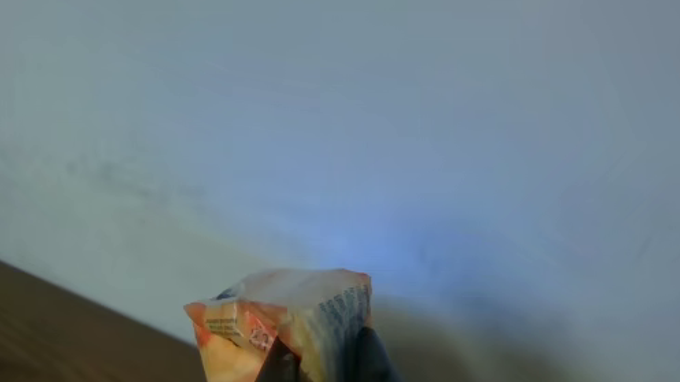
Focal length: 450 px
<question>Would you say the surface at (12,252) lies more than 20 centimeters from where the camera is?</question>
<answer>Yes.</answer>
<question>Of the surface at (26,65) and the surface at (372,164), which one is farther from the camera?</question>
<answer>surface at (26,65)</answer>
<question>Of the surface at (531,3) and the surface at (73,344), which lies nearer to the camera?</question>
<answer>surface at (531,3)</answer>
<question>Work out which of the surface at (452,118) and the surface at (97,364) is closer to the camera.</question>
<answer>surface at (452,118)</answer>
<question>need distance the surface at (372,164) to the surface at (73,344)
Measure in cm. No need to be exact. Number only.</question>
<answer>30</answer>
